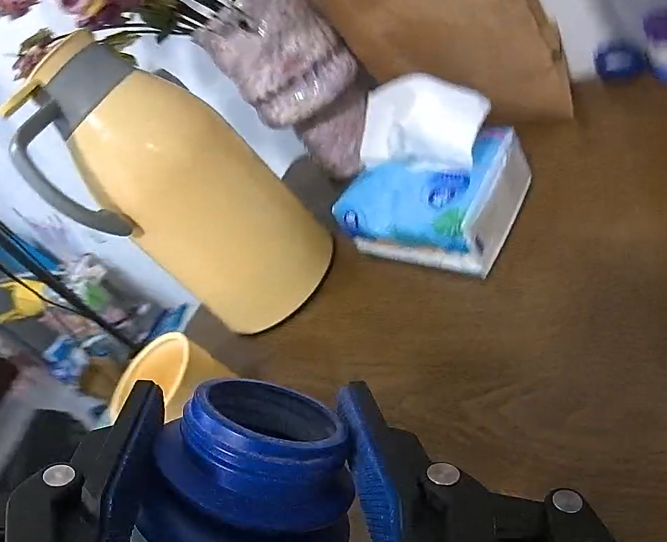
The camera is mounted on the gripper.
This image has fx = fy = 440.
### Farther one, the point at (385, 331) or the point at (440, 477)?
It would be the point at (385, 331).

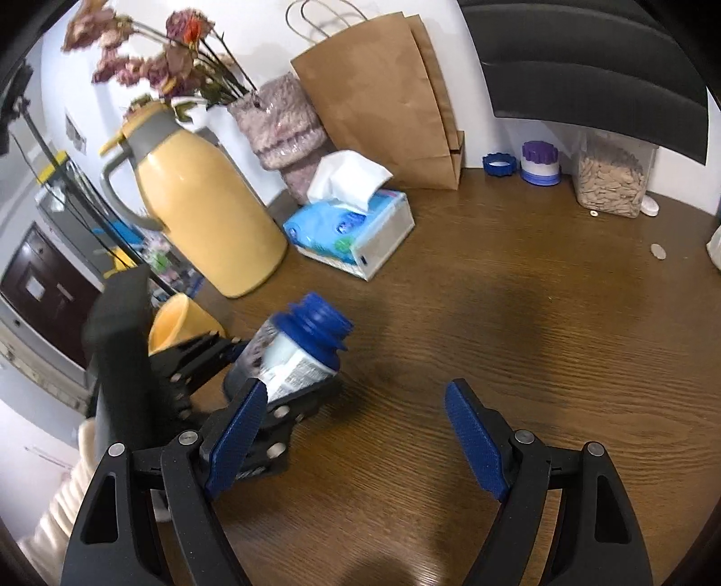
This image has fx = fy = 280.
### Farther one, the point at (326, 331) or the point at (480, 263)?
It would be the point at (480, 263).

